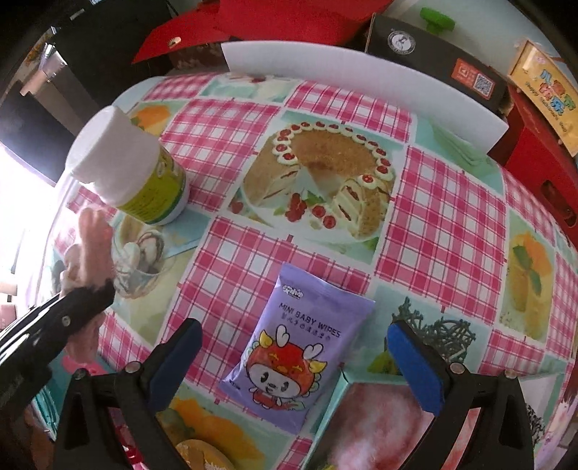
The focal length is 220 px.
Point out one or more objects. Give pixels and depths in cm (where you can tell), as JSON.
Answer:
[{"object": "pale green box", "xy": [333, 402], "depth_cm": 9.7}, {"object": "black box", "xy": [434, 62]}, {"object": "white board", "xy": [361, 80], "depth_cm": 19.1}, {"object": "bottle", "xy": [133, 174], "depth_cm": 10.1}]

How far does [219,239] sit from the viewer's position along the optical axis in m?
0.154

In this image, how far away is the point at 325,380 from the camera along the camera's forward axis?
0.112m

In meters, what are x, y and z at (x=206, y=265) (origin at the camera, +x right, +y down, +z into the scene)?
(-0.062, 0.007, 0.150)

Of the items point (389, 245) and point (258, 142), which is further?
point (258, 142)

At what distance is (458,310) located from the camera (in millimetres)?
125

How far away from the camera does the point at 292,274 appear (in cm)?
13.6

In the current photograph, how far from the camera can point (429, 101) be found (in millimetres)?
172

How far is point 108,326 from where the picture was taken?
143 mm

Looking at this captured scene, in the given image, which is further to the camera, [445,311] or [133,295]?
[133,295]

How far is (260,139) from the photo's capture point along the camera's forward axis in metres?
0.171

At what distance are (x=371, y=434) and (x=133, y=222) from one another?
0.244 meters

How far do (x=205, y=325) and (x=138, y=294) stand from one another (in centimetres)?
6.9

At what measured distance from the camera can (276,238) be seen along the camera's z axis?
149 millimetres

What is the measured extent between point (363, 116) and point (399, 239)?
4.72 inches

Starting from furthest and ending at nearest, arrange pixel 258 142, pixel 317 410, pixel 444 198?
pixel 258 142
pixel 444 198
pixel 317 410

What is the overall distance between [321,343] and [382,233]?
83 millimetres

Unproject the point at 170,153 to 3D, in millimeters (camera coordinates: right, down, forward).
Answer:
(-121, -101, 180)
